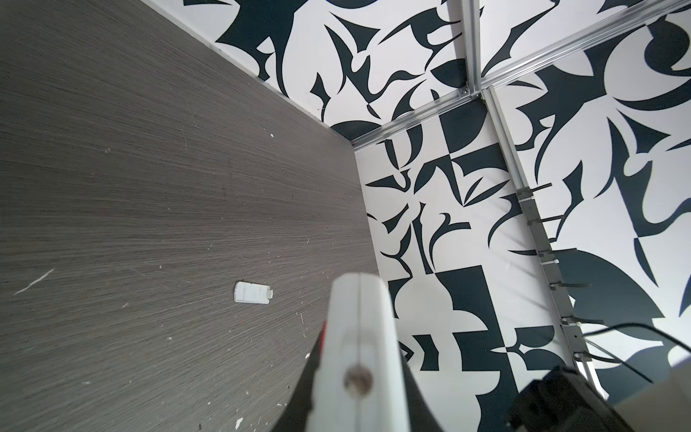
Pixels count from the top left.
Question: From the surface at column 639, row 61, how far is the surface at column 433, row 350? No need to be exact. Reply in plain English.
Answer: Roughly 88 cm in a straight line.

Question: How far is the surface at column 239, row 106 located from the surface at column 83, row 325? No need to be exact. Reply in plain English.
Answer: ~34 cm

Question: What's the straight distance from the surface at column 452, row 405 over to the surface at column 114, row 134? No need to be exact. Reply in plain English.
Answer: Looks like 93 cm.

